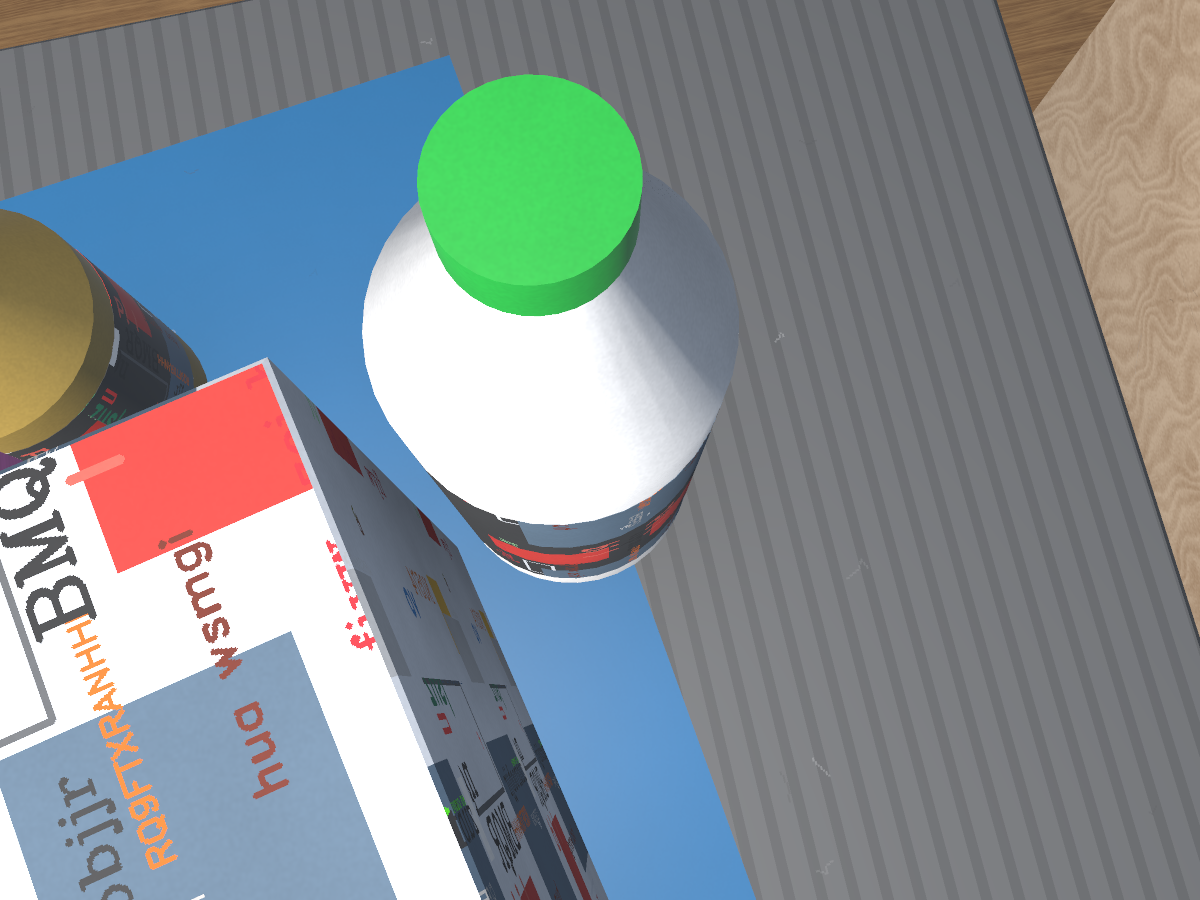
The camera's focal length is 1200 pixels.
1. How far does the bottle @ [558, 372] lie from the point of view of this shot?
18.7 cm from the camera.
2. I want the one farther from the camera, point [540, 404] or point [545, 12].
Point [545, 12].
3. How far are the bottle @ [558, 372] and point [92, 252] from each other?
They're about 24.9 cm apart.
4. I'd like the distance from the camera to point [92, 252].
About 37.7 cm.
